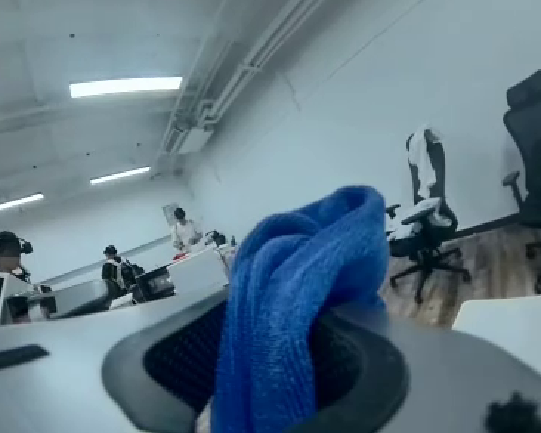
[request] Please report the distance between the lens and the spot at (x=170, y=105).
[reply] It's roughly 327.2 centimetres from the lens.
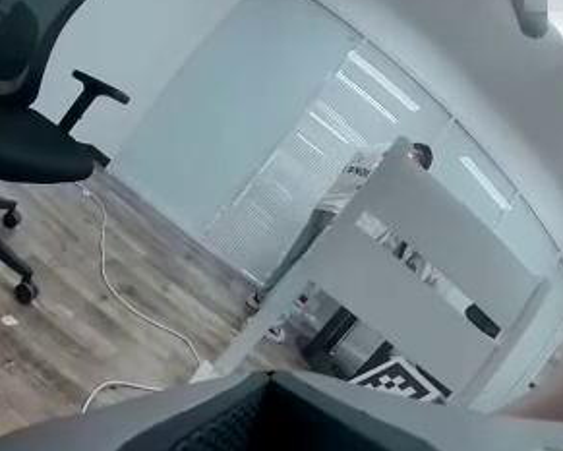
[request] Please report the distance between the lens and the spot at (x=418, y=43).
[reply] It's roughly 239.7 centimetres from the lens.
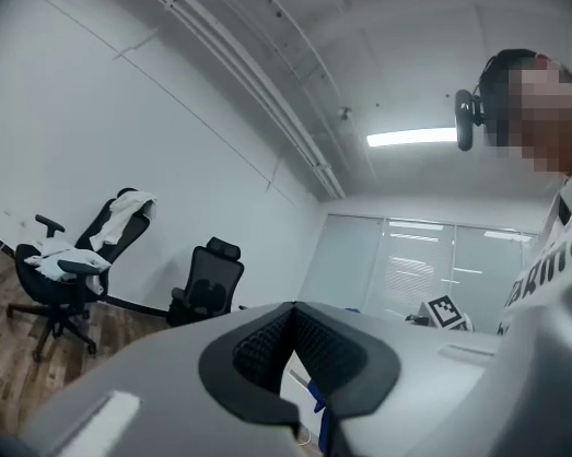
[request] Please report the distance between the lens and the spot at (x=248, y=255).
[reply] It's roughly 227.0 centimetres from the lens.
